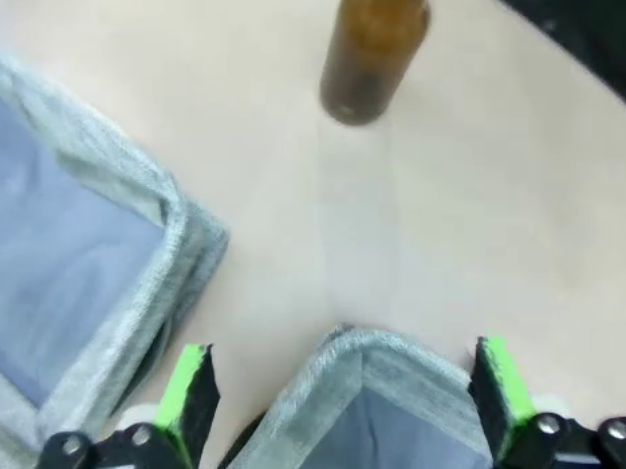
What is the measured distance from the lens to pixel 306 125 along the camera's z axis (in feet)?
1.148

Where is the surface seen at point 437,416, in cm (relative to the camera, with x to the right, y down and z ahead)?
(8.6, 12.8, 31.4)

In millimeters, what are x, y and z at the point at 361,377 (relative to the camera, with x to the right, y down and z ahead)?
(32, 96, 312)

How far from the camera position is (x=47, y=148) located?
1.062ft

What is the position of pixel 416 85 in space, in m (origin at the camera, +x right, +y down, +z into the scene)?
(0.081, -0.118, 0.364)

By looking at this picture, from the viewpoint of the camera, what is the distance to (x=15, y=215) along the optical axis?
313 millimetres

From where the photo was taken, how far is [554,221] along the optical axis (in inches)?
14.04

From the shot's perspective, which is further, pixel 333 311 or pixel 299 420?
pixel 333 311

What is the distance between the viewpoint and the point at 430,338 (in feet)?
1.089

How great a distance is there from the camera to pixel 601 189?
367 millimetres

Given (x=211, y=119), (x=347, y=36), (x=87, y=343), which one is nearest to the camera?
(x=347, y=36)

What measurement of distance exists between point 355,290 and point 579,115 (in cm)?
25.7

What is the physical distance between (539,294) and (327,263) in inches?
6.60

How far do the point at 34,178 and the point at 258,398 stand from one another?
0.749ft

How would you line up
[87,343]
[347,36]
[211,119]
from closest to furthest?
[347,36]
[87,343]
[211,119]

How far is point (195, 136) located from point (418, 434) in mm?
267

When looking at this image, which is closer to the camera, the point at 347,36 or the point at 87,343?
the point at 347,36

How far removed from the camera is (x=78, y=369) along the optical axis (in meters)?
0.292

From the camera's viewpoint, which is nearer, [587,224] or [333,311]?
[333,311]

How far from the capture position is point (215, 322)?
321mm

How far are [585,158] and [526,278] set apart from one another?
4.94 inches

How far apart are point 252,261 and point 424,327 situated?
0.424 ft

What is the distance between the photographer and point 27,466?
0.247m
